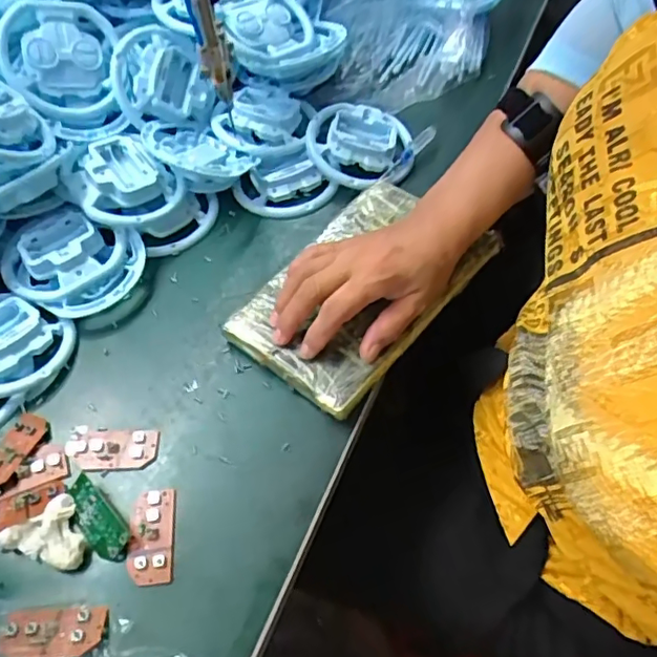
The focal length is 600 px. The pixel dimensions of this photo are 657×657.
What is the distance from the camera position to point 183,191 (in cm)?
54.4

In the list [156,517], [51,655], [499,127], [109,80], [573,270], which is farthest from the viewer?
[109,80]

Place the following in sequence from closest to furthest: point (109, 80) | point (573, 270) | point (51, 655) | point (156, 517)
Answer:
point (573, 270)
point (51, 655)
point (156, 517)
point (109, 80)

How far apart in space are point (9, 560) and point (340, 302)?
282 mm

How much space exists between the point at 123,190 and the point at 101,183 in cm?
1.8

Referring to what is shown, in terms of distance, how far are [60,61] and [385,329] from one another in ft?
1.23

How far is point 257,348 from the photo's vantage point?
0.45 metres

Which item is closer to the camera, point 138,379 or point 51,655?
point 51,655

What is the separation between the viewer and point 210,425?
442 millimetres

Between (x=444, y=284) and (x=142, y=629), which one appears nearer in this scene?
(x=142, y=629)

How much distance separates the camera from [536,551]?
17.22 inches

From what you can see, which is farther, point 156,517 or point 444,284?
point 444,284

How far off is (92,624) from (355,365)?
0.24 metres

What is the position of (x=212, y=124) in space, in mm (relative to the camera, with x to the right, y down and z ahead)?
(-112, -197, 578)

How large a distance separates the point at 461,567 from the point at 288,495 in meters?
0.16

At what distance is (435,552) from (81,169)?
447 mm

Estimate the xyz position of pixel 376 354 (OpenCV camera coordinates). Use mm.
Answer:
(35, 19, 435)

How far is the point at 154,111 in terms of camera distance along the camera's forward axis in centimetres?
55.2

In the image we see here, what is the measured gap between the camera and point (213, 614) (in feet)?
1.23

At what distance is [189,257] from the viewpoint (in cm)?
53.9

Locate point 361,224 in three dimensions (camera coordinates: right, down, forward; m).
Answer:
(0.028, -0.090, 0.514)

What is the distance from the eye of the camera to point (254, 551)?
0.40m

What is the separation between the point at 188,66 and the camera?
1.876 feet
